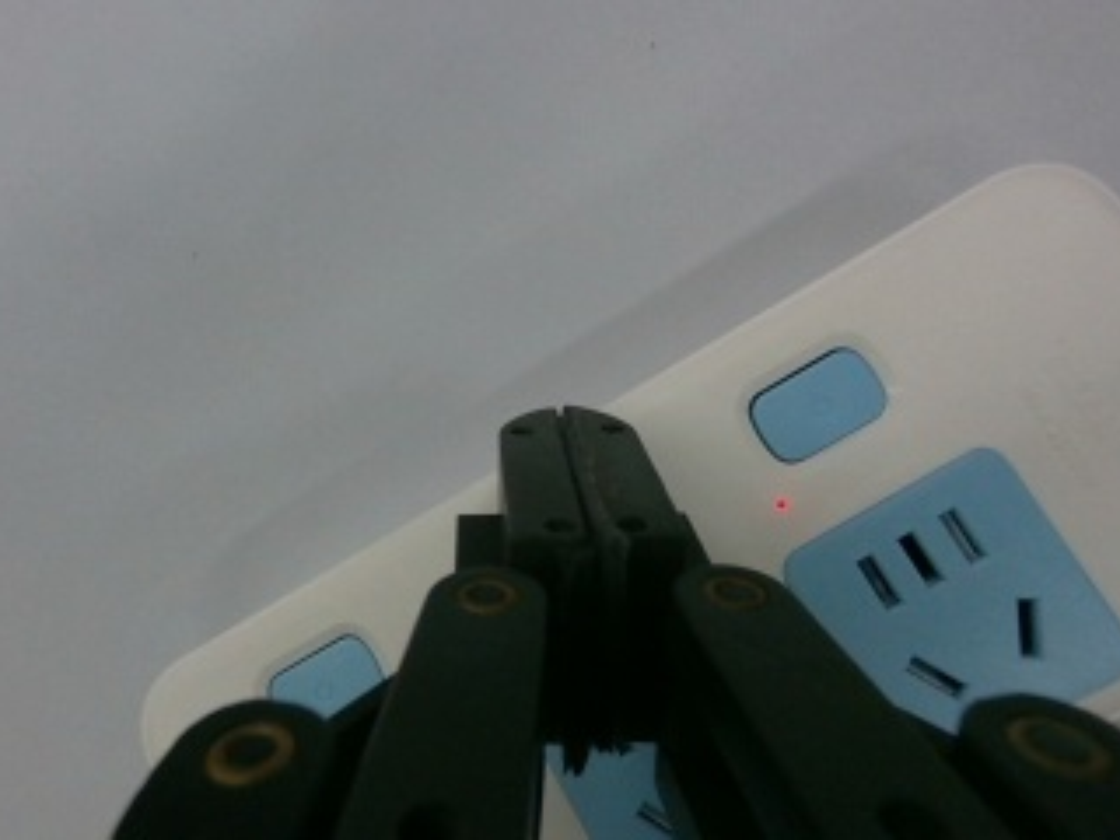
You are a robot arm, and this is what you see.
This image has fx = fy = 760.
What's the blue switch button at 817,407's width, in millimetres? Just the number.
12

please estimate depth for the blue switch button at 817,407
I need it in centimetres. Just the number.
10.8

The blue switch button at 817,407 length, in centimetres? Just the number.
1.9

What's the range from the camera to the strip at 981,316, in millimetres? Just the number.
106

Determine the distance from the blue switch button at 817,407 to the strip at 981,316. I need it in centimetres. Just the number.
2.6

